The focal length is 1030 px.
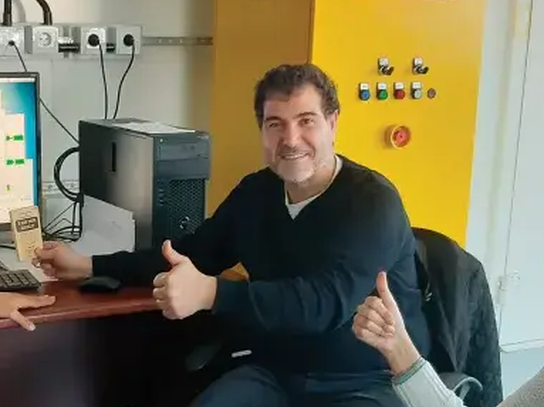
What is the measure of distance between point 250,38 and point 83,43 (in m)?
0.53

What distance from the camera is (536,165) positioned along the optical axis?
161 inches

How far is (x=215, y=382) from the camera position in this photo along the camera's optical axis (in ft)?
7.17

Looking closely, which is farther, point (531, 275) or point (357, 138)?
point (531, 275)

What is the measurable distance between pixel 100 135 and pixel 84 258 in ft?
1.50

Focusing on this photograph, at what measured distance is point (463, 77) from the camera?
3.45m

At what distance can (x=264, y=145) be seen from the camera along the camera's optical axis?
7.18 ft

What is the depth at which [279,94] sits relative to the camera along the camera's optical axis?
2117mm

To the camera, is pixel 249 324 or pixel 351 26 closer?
pixel 249 324

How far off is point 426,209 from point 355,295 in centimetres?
148

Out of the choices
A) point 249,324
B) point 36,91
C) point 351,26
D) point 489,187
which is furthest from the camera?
point 489,187

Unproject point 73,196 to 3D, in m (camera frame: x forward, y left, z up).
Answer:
(2.95, 0.58, 0.02)

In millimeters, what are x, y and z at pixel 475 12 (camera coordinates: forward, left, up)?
(3407, -640, 609)

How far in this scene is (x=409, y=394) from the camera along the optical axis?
1.65 meters

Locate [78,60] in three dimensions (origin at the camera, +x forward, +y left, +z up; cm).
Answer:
(324, 61, 46)

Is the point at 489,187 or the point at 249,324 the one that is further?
the point at 489,187

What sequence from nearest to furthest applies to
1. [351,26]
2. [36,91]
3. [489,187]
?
[36,91]
[351,26]
[489,187]

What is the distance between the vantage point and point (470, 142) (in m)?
3.51

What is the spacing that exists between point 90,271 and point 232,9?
4.27ft

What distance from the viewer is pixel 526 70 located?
4.00m

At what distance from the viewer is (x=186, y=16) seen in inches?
136

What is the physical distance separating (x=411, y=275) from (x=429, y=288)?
6 cm

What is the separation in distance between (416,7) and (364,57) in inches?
9.5
